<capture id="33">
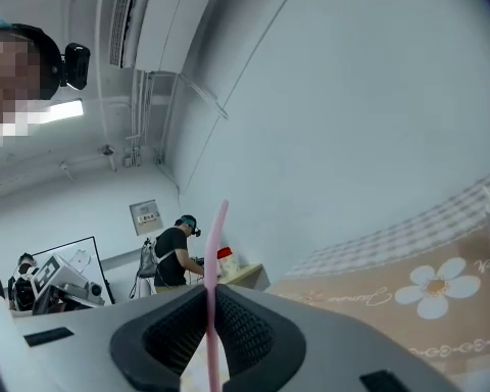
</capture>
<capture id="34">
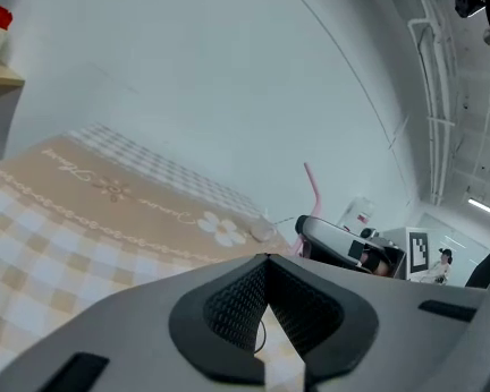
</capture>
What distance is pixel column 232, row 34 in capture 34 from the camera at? The depth is 0.72m.
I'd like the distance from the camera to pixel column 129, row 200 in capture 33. Somewhere near 2.13m.
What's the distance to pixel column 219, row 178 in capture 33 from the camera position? It's about 1.65m away.
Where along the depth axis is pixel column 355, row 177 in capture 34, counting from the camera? 1.64m.
